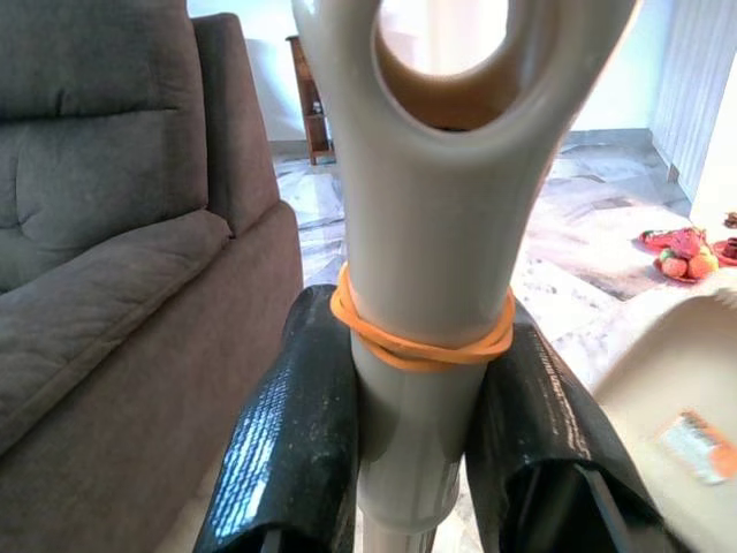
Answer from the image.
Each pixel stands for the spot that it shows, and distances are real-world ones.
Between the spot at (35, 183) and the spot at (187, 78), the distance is 33 centimetres.
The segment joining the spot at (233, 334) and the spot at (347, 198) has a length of 86 centimetres.
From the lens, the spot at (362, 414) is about 7 centimetres away.
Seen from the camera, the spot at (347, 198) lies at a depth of 6 centimetres.
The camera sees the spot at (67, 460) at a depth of 55 centimetres.
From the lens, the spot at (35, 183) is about 83 centimetres away.
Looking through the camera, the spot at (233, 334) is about 87 centimetres away.
